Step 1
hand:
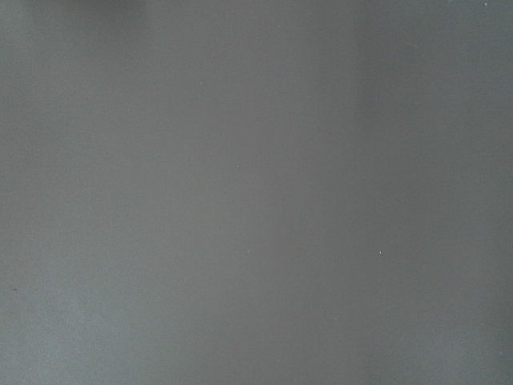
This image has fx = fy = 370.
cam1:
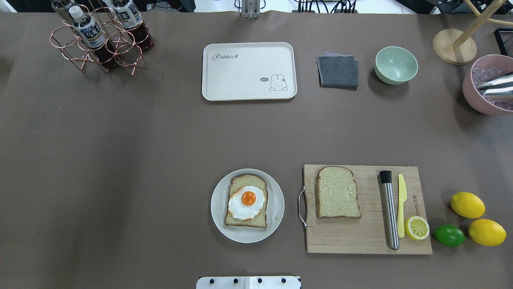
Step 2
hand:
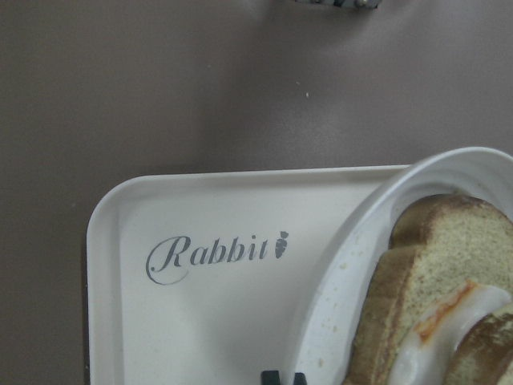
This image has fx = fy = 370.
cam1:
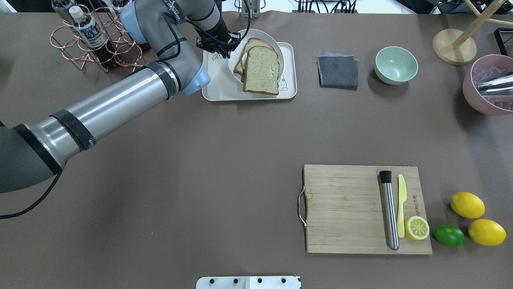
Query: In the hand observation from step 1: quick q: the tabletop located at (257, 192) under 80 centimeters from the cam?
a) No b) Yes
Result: b
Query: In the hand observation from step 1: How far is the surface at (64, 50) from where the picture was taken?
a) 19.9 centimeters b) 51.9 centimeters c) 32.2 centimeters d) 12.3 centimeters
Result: c
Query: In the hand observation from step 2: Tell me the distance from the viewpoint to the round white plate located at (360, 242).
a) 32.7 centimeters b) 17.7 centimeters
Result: b
